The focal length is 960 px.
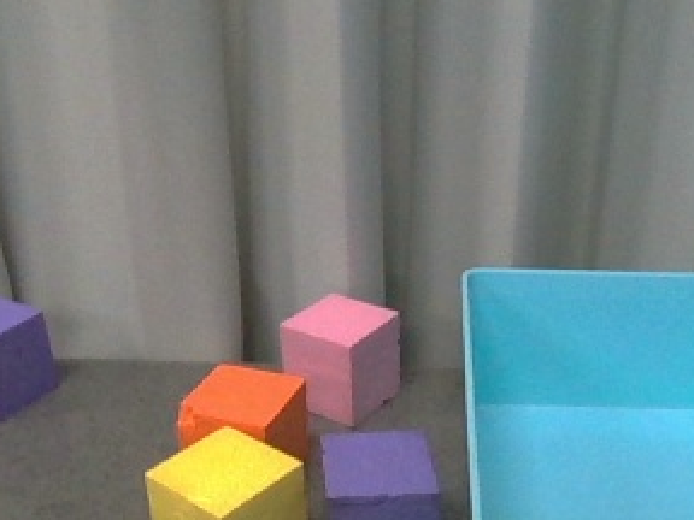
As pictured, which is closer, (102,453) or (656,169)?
(102,453)

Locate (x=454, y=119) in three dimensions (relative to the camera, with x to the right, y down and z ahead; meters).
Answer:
(0.076, -0.098, 0.696)

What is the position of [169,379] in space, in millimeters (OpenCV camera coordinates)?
(-130, 89, 707)

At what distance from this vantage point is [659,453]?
0.60m

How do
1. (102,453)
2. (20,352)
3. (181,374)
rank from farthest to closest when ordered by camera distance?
(181,374) → (20,352) → (102,453)

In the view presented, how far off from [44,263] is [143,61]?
0.18 m

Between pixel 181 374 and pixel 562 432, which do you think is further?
pixel 181 374

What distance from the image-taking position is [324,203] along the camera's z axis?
2.273 ft

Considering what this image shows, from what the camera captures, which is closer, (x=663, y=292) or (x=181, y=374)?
(x=663, y=292)

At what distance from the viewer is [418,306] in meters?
0.76

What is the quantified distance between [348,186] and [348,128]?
0.132ft

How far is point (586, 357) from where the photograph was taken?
0.65 meters

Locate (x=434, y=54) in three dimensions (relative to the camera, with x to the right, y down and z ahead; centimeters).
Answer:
(6.1, -14.0, 68.7)

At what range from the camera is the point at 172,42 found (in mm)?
652

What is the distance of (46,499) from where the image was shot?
0.57 meters

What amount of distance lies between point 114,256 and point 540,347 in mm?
316

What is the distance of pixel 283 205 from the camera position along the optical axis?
715 mm

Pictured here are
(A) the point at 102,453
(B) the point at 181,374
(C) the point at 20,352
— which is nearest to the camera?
(A) the point at 102,453

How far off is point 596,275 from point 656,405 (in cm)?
10.6

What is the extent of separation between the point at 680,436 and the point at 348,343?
0.749 feet

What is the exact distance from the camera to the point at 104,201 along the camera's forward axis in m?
0.70

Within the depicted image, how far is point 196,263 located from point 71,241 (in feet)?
0.31

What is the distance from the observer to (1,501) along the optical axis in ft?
1.88
